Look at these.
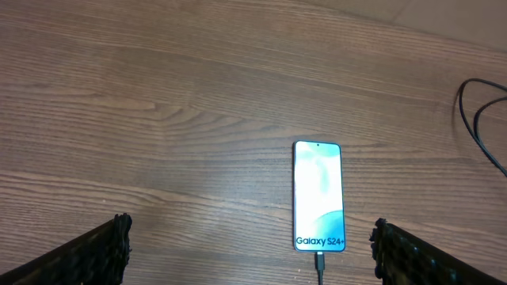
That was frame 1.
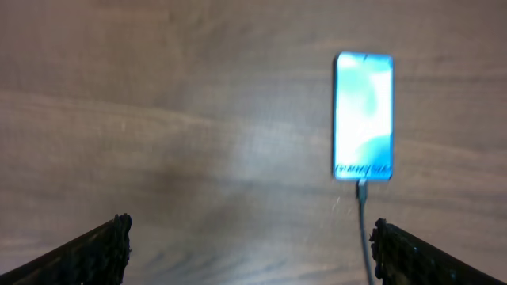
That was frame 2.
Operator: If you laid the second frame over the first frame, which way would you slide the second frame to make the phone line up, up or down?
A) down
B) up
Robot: A
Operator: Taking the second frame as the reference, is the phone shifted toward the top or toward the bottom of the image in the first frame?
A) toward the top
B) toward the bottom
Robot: B
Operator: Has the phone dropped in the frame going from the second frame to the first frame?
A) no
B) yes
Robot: B
